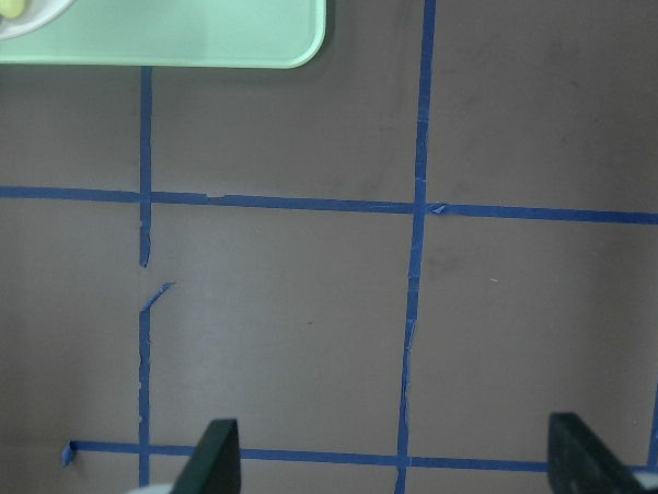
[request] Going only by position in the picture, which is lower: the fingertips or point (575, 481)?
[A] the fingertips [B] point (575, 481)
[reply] [B]
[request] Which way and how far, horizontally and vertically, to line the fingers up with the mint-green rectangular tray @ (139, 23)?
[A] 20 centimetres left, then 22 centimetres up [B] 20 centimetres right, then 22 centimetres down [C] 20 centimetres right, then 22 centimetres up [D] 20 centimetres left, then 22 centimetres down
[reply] [A]
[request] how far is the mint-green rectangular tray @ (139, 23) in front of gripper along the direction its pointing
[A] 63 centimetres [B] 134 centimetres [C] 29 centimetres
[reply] [C]
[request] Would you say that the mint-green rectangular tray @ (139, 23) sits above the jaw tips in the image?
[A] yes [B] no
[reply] [A]
